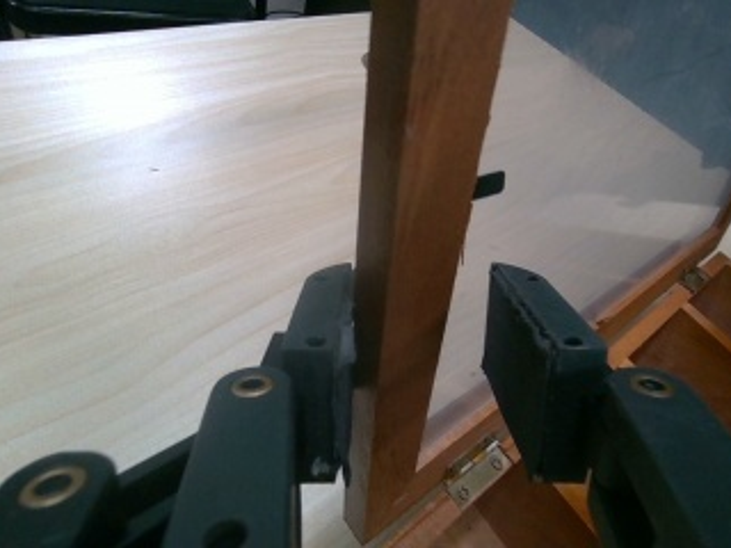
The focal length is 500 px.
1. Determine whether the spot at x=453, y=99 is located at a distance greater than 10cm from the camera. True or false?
False.
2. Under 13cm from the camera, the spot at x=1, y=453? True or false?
False.
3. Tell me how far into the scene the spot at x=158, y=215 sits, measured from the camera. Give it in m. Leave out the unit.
0.246
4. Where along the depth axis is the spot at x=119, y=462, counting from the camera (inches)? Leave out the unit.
6.8
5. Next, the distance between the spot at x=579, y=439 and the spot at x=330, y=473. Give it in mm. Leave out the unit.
39
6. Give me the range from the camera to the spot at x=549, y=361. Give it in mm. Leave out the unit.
70
